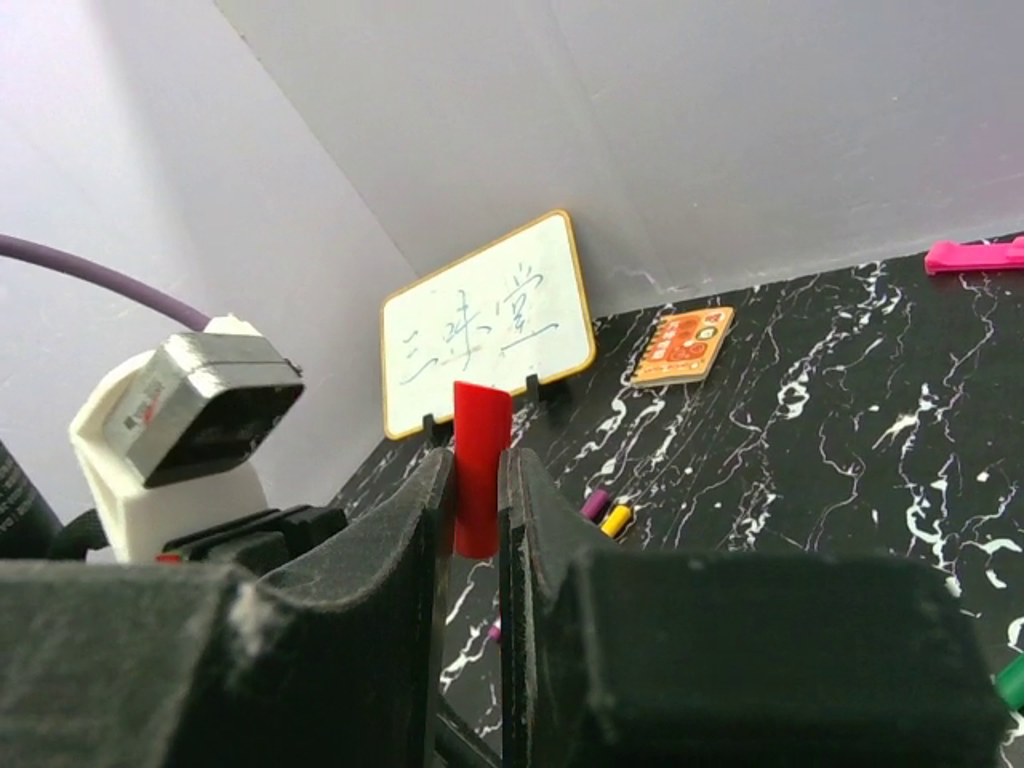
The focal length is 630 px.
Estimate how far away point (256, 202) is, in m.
0.810
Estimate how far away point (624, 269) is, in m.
0.757
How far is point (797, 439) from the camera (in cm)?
44.9
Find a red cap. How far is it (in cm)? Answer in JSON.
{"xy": [479, 464], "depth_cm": 14.1}
